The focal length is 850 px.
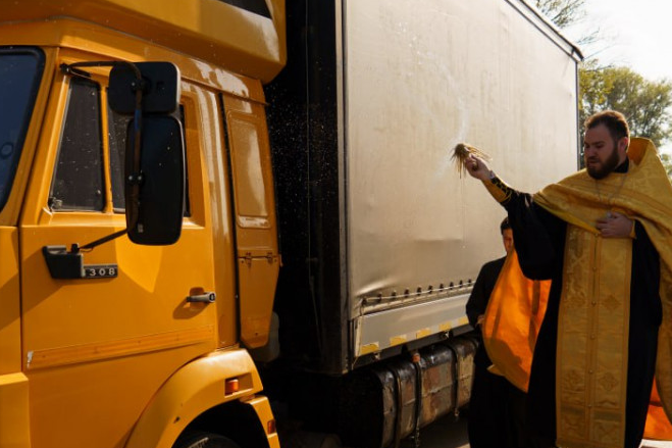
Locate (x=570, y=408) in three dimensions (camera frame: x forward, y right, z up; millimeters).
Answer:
(4610, 1229, -977)

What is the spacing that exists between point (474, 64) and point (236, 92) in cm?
281

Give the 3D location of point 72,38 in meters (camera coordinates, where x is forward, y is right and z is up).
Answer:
(2.91, -0.92, 0.65)

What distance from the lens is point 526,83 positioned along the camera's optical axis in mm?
7459

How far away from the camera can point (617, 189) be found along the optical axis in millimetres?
4633

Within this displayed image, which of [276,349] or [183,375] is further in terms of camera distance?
[276,349]

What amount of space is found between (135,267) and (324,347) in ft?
4.46

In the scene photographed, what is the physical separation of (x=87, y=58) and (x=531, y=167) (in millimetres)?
5340

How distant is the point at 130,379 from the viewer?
117 inches

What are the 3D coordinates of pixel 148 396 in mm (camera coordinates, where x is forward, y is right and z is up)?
(3064, -693, -637)

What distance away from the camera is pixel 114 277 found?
9.52 feet

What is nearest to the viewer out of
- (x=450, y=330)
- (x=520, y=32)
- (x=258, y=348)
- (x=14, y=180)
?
(x=14, y=180)

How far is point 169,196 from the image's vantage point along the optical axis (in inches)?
109

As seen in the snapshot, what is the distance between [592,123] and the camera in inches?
185

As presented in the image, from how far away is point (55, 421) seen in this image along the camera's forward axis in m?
2.66

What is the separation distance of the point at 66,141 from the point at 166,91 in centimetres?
40

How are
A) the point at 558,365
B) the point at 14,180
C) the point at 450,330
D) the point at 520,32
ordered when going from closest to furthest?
1. the point at 14,180
2. the point at 558,365
3. the point at 450,330
4. the point at 520,32

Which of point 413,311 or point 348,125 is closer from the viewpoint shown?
point 348,125

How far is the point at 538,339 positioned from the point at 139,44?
9.06 ft

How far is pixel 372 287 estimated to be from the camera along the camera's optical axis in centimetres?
445

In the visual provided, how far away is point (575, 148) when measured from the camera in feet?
30.6

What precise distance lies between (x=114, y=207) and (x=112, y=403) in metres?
0.69

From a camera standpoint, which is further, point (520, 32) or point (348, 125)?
point (520, 32)
